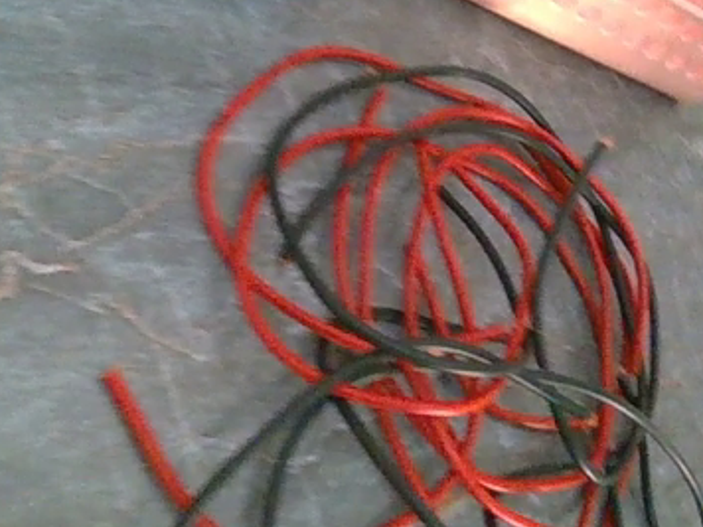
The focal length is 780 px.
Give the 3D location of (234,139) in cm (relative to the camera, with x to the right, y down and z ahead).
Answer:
(-3.0, -3.2, 19.9)

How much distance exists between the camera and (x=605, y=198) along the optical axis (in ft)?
0.865

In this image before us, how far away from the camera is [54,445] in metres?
0.151

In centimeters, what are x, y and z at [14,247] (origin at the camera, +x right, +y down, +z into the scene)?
(-6.9, -0.3, 15.7)

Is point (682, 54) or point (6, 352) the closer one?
point (6, 352)

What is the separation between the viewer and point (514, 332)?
203 millimetres

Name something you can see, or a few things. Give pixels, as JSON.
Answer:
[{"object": "cables", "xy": [439, 342]}]

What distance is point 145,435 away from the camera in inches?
6.28

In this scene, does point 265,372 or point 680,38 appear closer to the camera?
point 265,372

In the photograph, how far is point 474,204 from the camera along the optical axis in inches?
9.79

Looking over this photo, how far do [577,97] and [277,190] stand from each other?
6.44 inches

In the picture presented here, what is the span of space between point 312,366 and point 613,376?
11.1cm

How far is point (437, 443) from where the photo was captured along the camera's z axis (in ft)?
0.639

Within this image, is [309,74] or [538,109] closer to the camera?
[309,74]

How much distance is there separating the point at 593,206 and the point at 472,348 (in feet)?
0.326

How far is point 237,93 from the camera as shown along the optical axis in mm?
203

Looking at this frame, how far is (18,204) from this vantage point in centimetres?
16.0

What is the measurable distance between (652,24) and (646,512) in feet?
0.574
